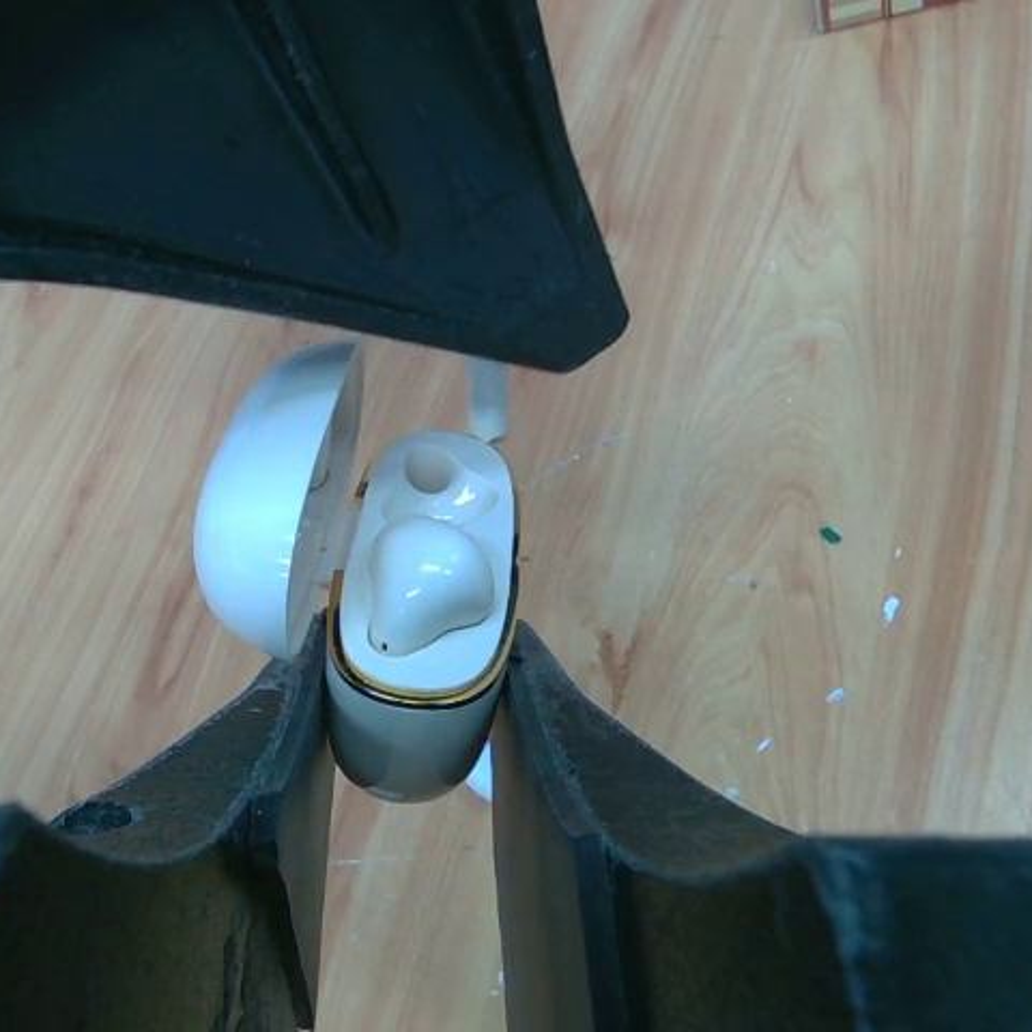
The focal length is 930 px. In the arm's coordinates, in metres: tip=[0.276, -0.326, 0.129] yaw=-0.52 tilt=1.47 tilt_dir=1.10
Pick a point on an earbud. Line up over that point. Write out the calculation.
Earbud: pixel (428, 564)
Where the gripper would land: (420, 633)
Error right in the image ≈ 0.020 m
Error up in the image ≈ -0.011 m (measured in the arm's xy plane; from this camera angle, the point appears above the landing spot)
Image right, in the arm's axes = (cos(yaw), sin(yaw)) = (cos(-0.52), sin(-0.52)) = (0.868, -0.497)
Image up, in the arm's axes = (-sin(yaw), cos(yaw)) = (0.497, 0.868)
Move = error right × image right + error up × image up = 0.020 × (0.868, -0.497) + (-0.011) × (0.497, 0.868) = (0.012, -0.019) m
Target = tip + move = (0.276, -0.326) + (0.012, -0.019) = (0.288, -0.345) m
Length of the move = √(0.012² + (-0.019)²) = 0.022 m
Lined up before moving (within 0.02 m)? 0.022 ≥ 0.02, so no
